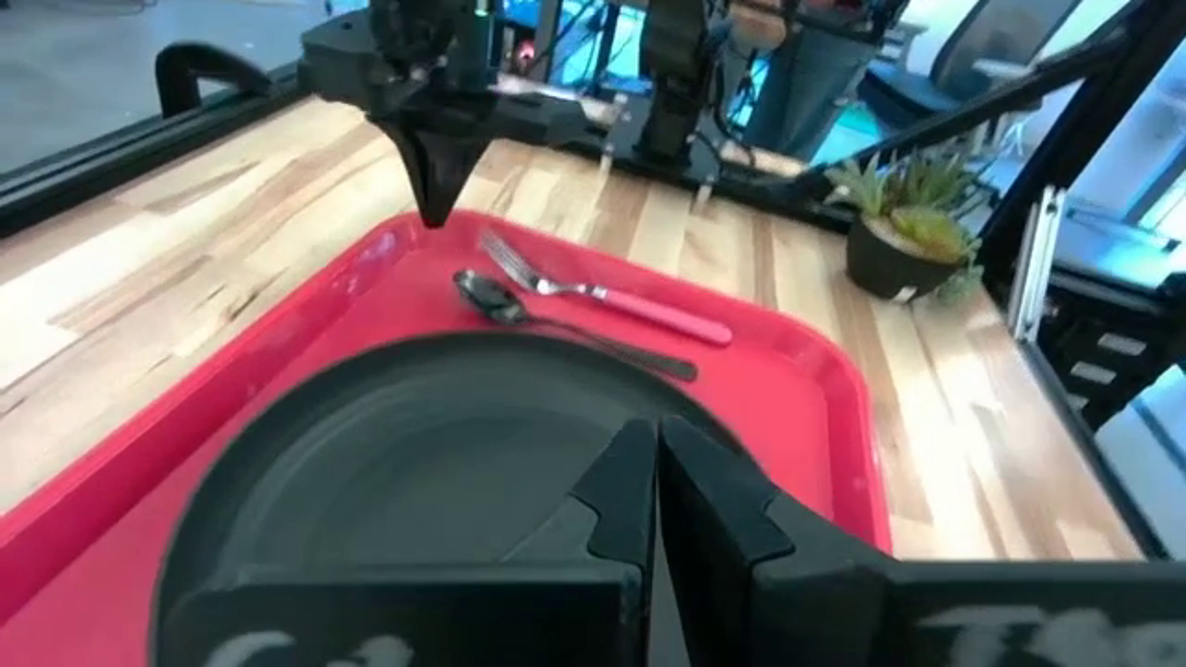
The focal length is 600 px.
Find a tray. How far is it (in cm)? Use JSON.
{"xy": [781, 388], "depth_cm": 41.0}
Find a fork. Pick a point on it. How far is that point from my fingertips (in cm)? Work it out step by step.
Where the fingertips would meet: at (654, 445), depth ≈ 11.0 cm
Fork: at (706, 330), depth ≈ 42.9 cm
Ahead = object depth − fingertip depth = 42.9 − 11.0 = 31.9 cm
Right of the fingertips ≈ 6.7 cm
Down from the fingertips ≈ -2.6 cm
Total distance = √(ahead² + right² + down²) = √(31.9² + 6.7² + (-2.6)²) = 32.7 cm
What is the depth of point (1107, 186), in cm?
337.8
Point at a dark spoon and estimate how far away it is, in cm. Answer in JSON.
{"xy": [495, 302], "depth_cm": 39.5}
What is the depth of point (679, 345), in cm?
42.1
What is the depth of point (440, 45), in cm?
31.9
